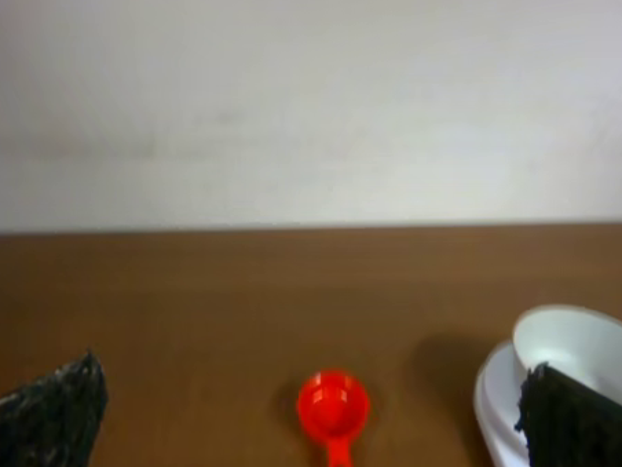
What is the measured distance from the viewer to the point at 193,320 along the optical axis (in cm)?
50.0

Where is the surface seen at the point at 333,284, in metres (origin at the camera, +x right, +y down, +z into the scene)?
(0.029, 0.063, 0.560)

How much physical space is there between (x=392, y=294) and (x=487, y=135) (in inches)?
11.21

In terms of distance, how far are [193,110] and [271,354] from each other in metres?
0.337

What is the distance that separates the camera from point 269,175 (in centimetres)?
64.8

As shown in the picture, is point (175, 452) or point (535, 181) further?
point (535, 181)

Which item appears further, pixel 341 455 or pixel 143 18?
pixel 143 18

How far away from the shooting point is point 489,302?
1.758 ft

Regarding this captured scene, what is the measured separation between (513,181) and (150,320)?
554 mm

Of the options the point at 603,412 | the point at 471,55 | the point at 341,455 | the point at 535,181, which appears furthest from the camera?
the point at 535,181

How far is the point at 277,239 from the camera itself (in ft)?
2.144

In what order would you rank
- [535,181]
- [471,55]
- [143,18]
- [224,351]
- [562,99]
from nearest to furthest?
[224,351] → [143,18] → [471,55] → [562,99] → [535,181]

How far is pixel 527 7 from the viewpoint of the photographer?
0.560 meters

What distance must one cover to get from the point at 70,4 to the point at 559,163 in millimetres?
698

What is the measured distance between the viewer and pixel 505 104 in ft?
2.037

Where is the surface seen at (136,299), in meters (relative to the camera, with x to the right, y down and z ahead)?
(-0.204, 0.077, 0.529)

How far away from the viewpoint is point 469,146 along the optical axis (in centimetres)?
64.9

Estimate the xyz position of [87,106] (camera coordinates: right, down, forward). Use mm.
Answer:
(-289, -164, 580)

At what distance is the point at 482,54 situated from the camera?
1.919ft

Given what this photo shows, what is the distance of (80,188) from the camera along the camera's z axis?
63.5 centimetres

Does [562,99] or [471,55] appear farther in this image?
[562,99]

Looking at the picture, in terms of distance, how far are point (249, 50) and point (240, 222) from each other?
0.248m

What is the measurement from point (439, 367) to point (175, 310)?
295mm
